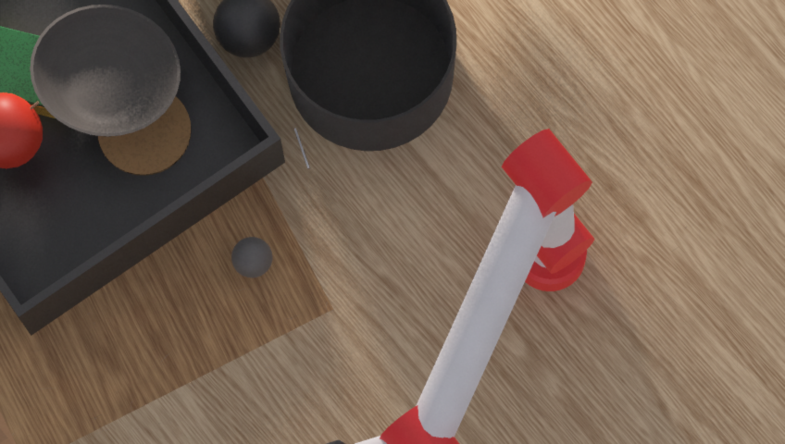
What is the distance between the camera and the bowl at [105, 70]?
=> 2.45 meters
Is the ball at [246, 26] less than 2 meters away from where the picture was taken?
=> no
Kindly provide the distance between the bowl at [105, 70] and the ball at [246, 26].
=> 0.15 meters
